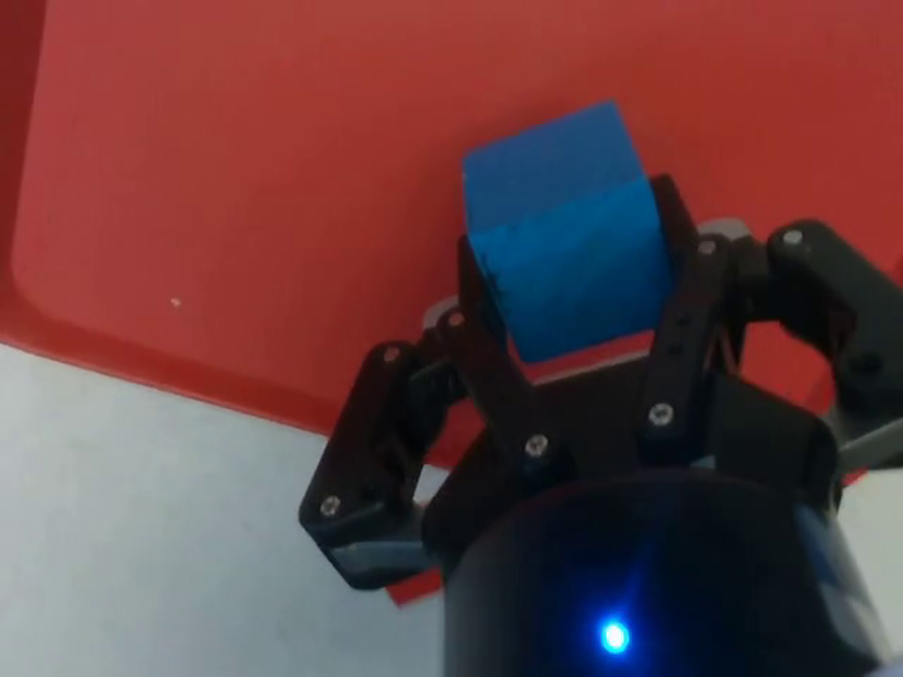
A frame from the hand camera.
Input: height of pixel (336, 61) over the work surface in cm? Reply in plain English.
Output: It's 0.0 centimeters up.
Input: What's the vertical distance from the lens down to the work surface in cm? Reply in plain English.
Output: It's 30.0 centimeters up.
